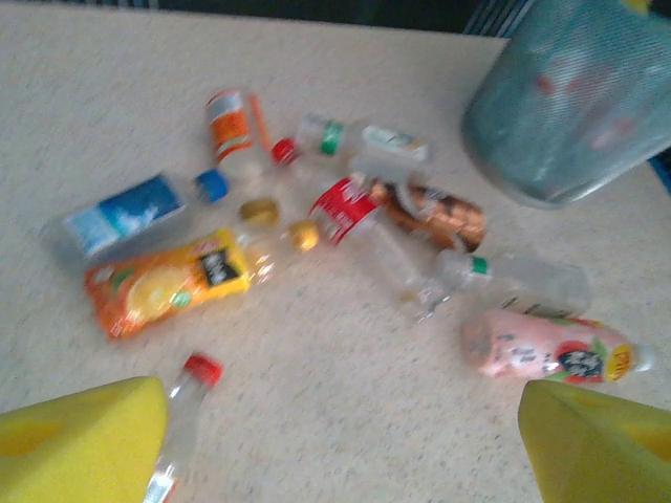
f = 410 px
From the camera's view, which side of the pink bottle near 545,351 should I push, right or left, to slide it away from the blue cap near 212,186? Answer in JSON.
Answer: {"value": "left"}
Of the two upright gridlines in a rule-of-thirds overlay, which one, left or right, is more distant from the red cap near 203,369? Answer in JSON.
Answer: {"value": "right"}
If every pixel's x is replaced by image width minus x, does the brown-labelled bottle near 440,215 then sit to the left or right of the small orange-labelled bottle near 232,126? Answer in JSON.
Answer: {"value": "left"}
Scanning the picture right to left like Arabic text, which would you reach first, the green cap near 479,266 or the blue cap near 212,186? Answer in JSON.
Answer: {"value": "the green cap"}
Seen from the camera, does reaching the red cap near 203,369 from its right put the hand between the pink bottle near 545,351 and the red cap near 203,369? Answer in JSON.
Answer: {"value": "yes"}
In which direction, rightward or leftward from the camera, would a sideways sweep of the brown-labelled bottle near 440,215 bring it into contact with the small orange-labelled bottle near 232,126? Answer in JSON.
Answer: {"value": "leftward"}
